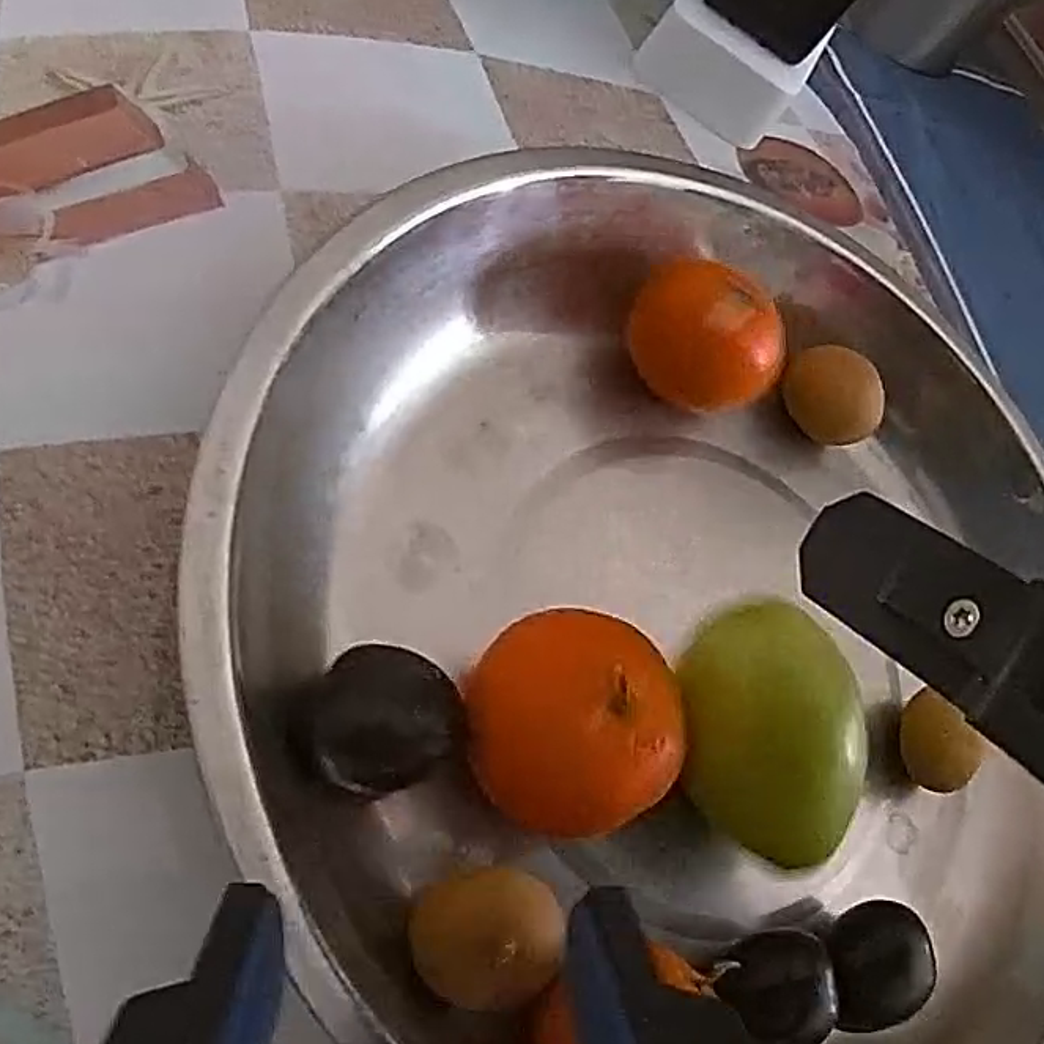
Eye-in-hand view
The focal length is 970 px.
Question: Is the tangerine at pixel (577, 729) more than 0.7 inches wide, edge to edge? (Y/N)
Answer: Y

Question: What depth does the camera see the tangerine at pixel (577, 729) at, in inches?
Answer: The camera is 6.1 inches from the tangerine at pixel (577, 729).

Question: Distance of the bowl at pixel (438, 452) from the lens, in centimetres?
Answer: That's 19.7 centimetres.

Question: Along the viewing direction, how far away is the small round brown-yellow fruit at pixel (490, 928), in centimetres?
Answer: Looks like 15.1 centimetres.

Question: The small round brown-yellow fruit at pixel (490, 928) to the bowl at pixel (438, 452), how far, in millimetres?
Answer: Close to 97 millimetres.

